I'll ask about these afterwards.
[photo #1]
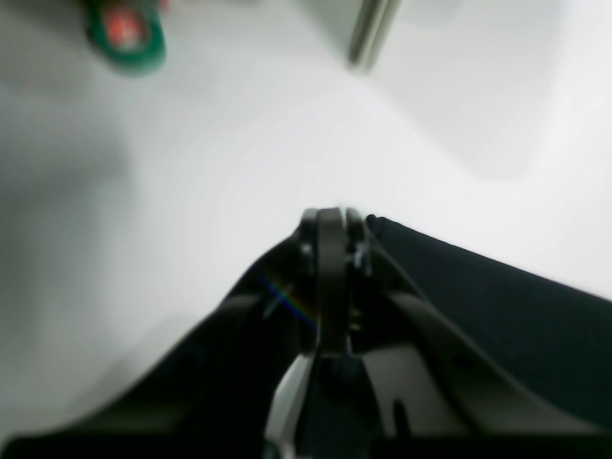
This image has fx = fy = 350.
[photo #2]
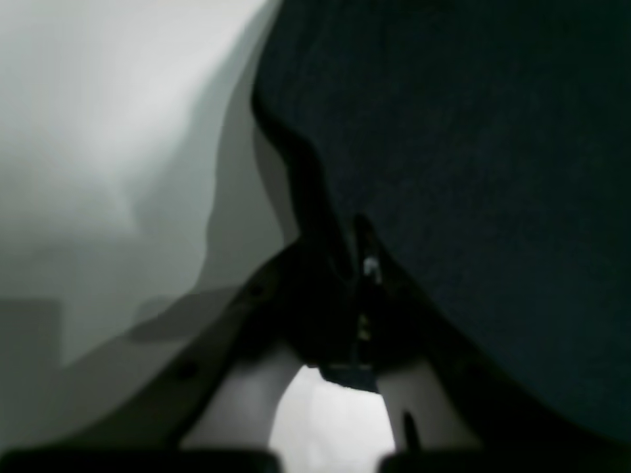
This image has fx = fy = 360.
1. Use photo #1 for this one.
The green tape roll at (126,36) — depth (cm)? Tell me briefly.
29.8 cm or so.
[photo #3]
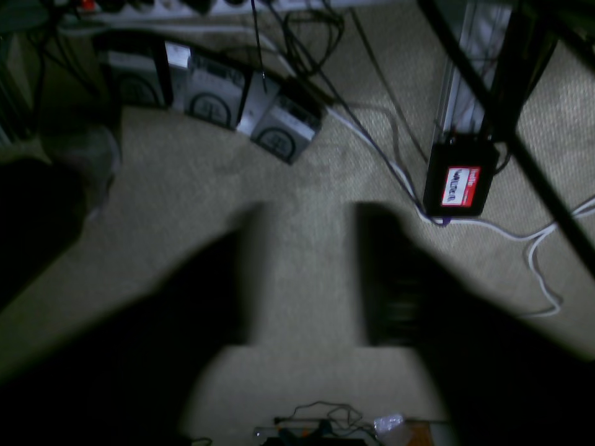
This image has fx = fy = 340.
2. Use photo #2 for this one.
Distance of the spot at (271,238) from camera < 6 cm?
No
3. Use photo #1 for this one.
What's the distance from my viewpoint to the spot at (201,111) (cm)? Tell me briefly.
It's roughly 29.2 cm from the lens.
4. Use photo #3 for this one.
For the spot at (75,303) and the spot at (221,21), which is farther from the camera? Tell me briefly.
The spot at (75,303) sits farther back.
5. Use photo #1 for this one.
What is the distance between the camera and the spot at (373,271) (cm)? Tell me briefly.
It's 9.1 cm away.
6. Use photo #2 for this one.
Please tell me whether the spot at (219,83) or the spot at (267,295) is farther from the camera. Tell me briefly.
The spot at (219,83), I'd say.
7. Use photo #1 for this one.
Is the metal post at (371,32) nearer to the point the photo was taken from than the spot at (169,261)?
No
